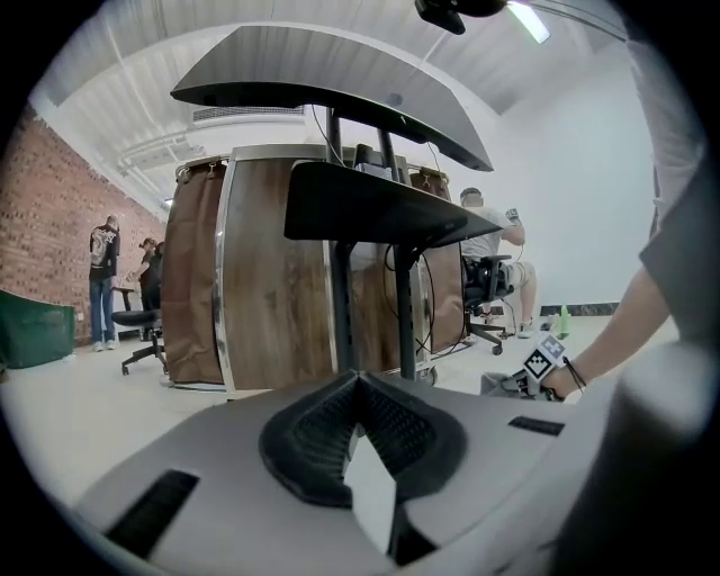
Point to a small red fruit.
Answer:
Not in frame.
Does this frame include the post?
Answer:
Yes.
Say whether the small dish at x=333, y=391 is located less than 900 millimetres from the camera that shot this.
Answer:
Small dish not found.
Is the separation between the point at x=426, y=253 and the camera under 290 millimetres?
Answer:
No.
